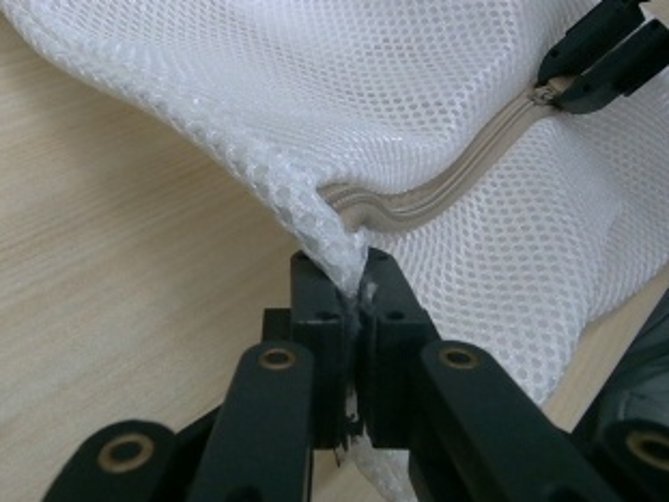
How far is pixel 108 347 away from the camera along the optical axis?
0.410 feet

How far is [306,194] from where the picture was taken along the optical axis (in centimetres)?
9.6

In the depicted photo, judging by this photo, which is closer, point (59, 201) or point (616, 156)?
point (59, 201)

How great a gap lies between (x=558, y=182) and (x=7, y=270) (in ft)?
0.628

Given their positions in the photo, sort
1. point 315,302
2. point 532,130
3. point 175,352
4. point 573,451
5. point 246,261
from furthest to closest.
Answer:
point 532,130, point 246,261, point 175,352, point 315,302, point 573,451

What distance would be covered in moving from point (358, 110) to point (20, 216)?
124mm

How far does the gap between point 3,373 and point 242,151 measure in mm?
84

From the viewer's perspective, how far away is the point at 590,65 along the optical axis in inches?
7.74

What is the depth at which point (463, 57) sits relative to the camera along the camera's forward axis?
0.190 m

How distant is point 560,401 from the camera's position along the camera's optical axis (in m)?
0.169

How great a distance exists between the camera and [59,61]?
13.6 centimetres

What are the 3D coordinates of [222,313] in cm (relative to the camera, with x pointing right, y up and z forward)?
(-3.5, -1.9, 14.2)

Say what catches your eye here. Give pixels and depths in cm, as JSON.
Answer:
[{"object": "zipper", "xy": [446, 188], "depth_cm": 17.4}]

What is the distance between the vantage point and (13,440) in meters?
0.107

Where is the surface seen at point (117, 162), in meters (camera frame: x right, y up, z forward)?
(-0.075, 0.030, 0.155)

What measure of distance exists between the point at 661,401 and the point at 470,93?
0.193 meters

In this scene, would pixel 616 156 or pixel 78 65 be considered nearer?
pixel 78 65

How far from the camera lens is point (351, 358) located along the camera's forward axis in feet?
0.291
